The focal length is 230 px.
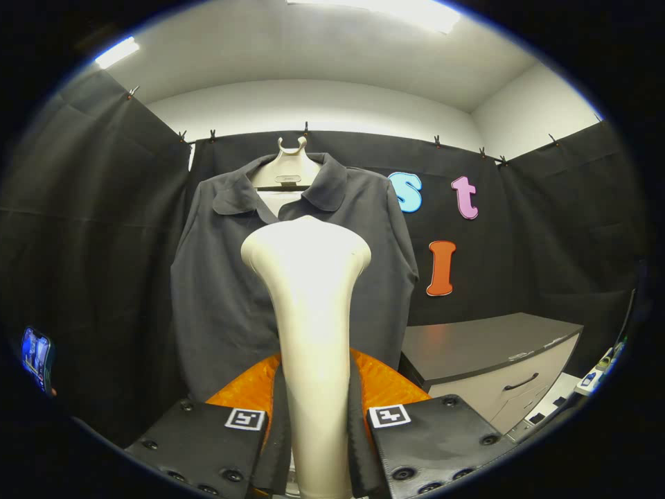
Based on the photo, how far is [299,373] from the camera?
9.6 cm

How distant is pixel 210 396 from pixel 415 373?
0.368m

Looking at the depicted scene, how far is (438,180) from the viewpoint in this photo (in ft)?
4.060

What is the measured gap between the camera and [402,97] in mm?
2161

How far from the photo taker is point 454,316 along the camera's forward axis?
1.146 meters

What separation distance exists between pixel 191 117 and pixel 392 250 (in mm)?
2935

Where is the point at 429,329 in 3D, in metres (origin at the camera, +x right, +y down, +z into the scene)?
(0.261, 0.240, 0.532)

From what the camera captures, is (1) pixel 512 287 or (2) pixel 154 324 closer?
(2) pixel 154 324

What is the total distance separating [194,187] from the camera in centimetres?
114.8

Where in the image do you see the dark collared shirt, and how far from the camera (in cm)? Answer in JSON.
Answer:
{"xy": [230, 291], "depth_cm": 35.5}

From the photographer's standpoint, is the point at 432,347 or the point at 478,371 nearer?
the point at 478,371

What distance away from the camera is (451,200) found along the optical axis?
122.2cm

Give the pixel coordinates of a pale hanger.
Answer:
(290,167)

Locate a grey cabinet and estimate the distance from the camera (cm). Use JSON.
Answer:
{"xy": [493, 346], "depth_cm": 36.1}

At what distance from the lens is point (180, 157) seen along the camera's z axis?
3.541 ft

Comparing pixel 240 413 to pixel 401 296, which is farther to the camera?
pixel 401 296

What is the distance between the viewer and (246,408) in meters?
0.065

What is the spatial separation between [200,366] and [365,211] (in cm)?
45.3

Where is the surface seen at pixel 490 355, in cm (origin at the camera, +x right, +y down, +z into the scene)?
(31.9, 23.3, 32.0)

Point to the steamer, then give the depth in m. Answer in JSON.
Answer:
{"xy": [308, 326], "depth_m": 0.111}

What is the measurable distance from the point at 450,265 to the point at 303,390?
1.287 metres
